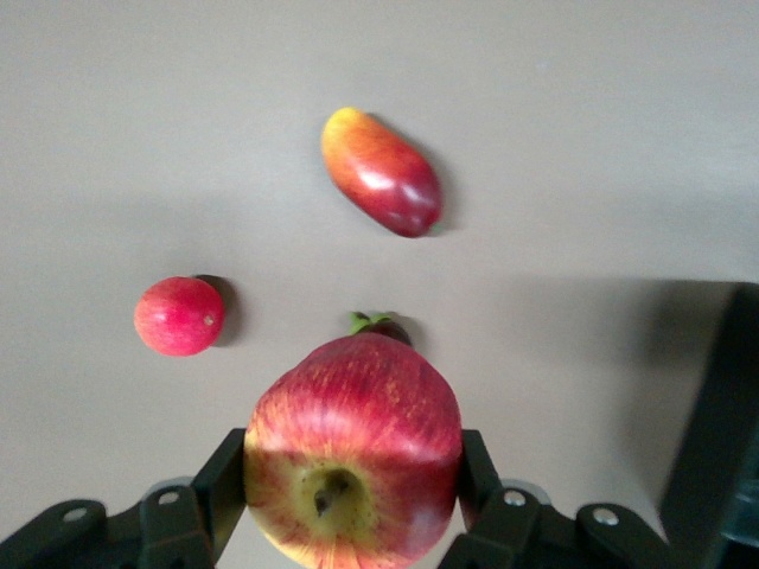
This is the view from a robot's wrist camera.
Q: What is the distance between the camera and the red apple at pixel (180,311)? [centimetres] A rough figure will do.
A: 42 cm
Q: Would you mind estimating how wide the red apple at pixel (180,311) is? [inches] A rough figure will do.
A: 3 in
